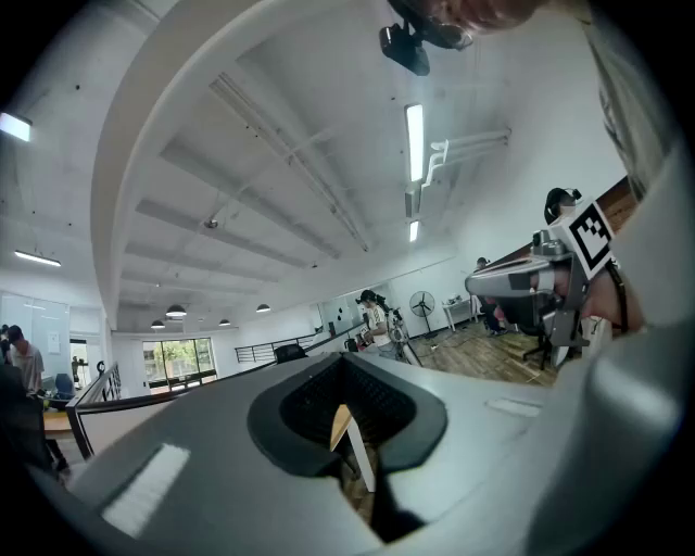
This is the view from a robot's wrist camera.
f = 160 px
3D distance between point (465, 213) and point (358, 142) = 3.67 meters.
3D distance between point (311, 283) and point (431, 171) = 5.61 meters.
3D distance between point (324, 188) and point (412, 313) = 4.68 meters.
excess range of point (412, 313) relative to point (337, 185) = 2.57 meters.
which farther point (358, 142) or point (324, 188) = Point (324, 188).
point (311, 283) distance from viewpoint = 6.56 meters.
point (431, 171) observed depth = 1.93 meters.
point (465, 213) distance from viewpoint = 3.80 meters.
